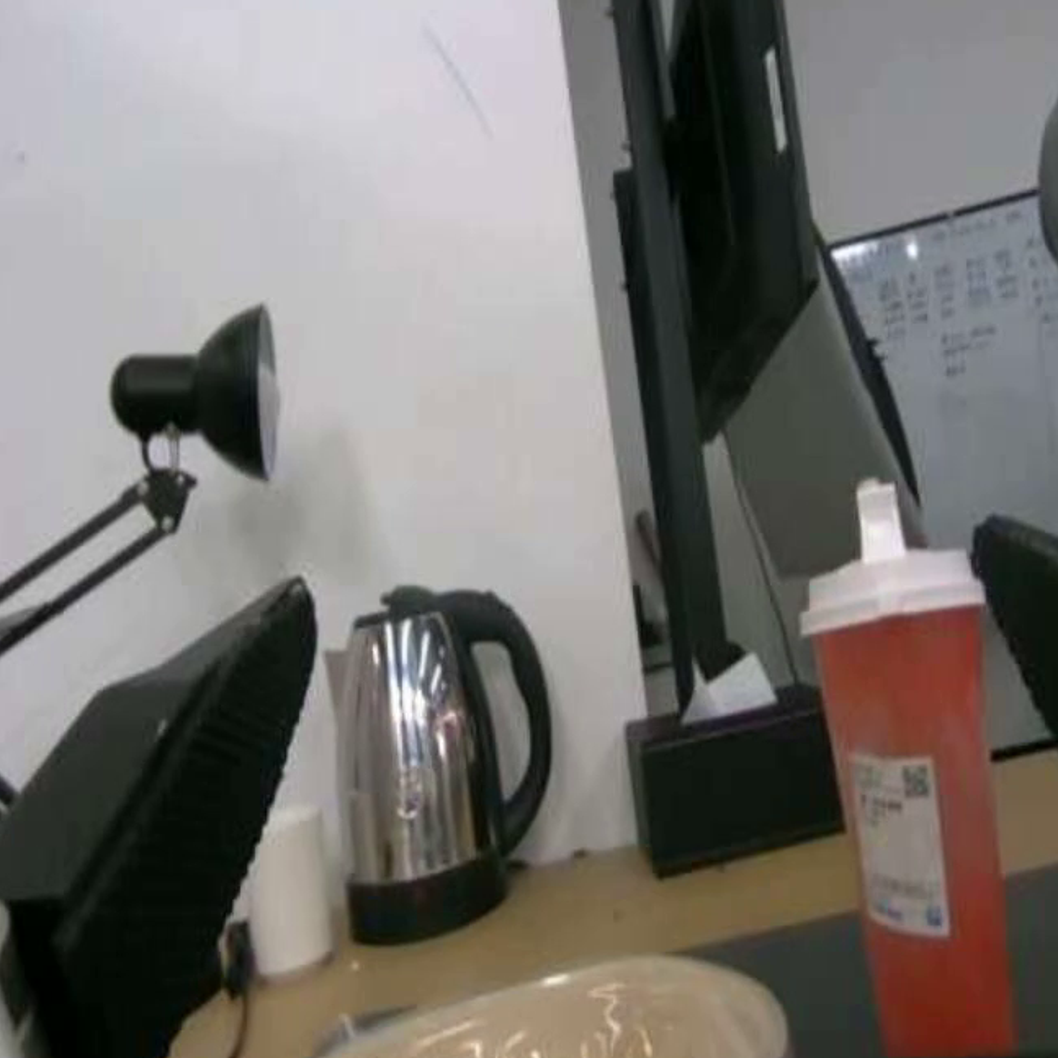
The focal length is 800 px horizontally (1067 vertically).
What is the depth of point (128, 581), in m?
0.90
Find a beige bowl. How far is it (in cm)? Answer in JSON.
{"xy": [658, 1014], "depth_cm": 37.1}
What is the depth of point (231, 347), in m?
0.70
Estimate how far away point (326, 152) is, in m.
0.92
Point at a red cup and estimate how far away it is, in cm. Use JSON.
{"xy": [893, 622], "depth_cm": 35.1}
